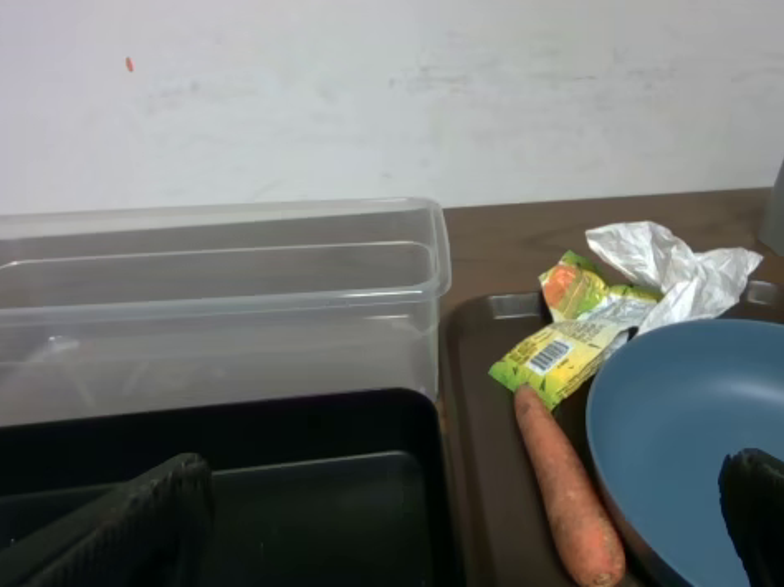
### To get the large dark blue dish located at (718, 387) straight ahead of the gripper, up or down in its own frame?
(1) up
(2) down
2

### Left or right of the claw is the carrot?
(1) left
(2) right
2

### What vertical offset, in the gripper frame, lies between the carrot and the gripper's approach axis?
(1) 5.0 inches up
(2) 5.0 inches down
2

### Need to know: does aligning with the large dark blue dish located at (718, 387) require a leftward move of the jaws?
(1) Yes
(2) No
2

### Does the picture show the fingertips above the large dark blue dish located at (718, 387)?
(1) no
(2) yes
1

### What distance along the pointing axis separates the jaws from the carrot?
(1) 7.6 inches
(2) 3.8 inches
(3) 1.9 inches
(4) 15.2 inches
2

